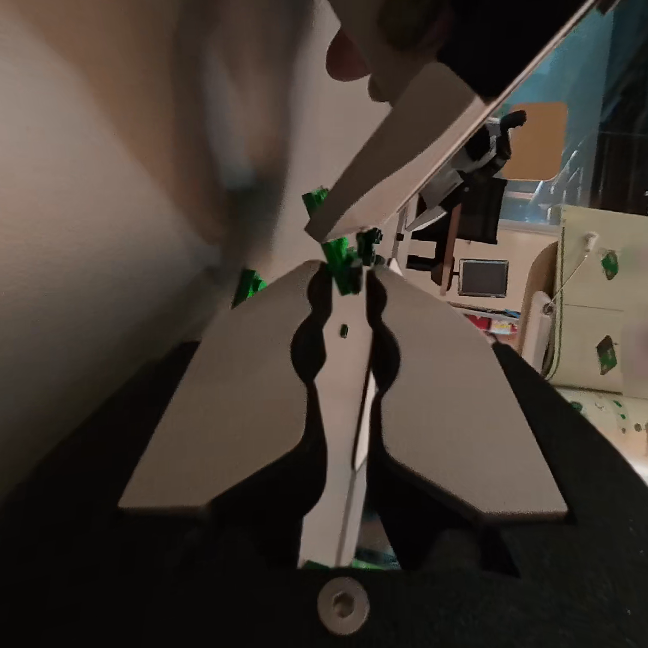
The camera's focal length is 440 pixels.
[INFO] the spot at pixel (489, 466) z-depth: 6.9 cm
[INFO] distance camera to the spot at pixel (633, 50): 371.3 cm
[INFO] the spot at pixel (629, 149) depth estimate: 367.2 cm
